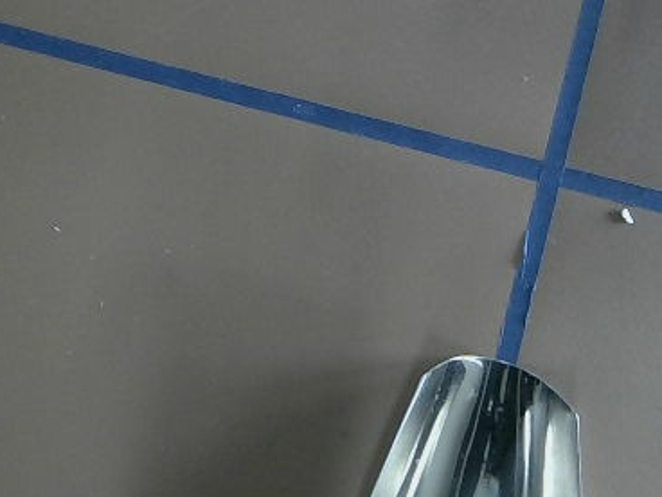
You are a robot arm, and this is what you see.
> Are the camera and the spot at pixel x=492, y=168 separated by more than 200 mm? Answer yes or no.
yes
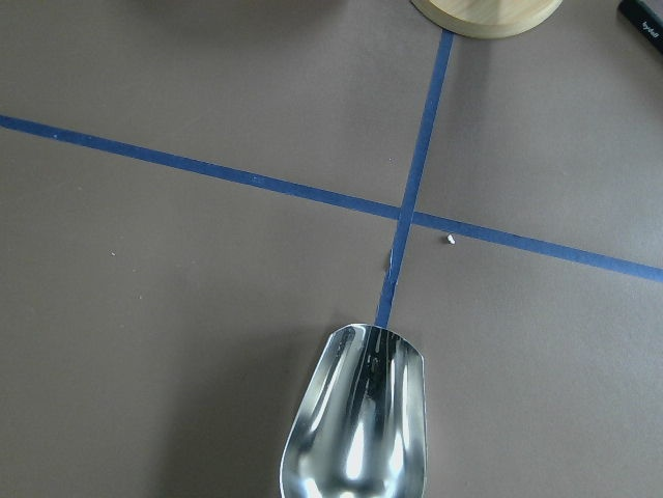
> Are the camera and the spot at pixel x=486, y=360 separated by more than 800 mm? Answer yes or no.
no
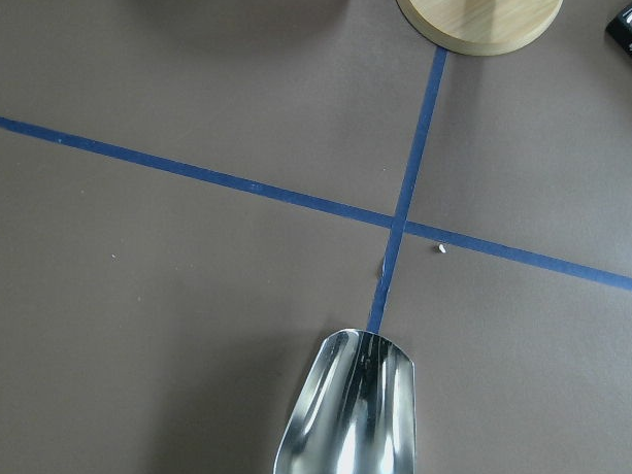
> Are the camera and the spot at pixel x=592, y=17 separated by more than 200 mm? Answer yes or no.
yes
